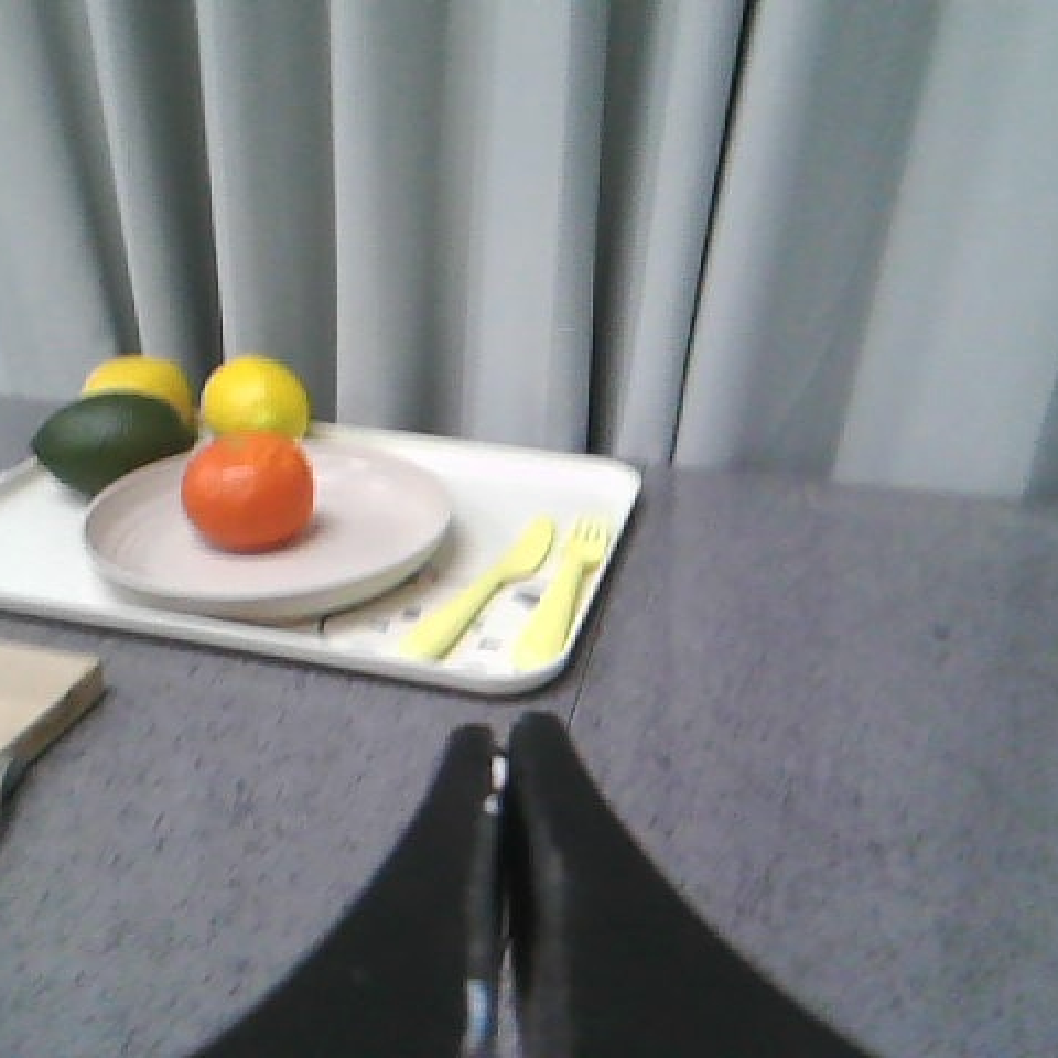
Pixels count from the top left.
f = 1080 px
1. How far should the fork at pixel column 585, row 545 move left/right, up/down and forward/back, in the camera's frame, to reach where the plate at pixel column 380, row 519 is? No need to be exact.
Left by 12 cm / up by 1 cm / forward by 4 cm
2. With the tray at pixel column 3, row 549 as the goal, is the required motion of the orange at pixel column 247, row 486 to the left or to the right in the image?
Left
3. Looking at the gripper camera image, is the orange at pixel column 247, row 486 narrower than 16 cm?
Yes
